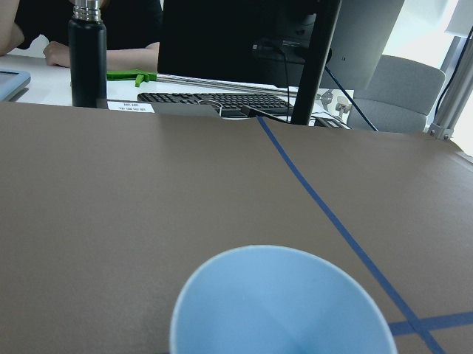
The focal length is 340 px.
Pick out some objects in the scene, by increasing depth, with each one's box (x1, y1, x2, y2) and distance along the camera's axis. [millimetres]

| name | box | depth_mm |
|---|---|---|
| black water bottle | [69, 0, 106, 108] | 643 |
| black computer monitor | [157, 0, 404, 124] | 653 |
| light blue device | [0, 68, 30, 101] | 714 |
| black keyboard | [137, 93, 293, 117] | 889 |
| green plastic clamp | [106, 69, 157, 87] | 987 |
| gray chair | [347, 55, 445, 133] | 1761 |

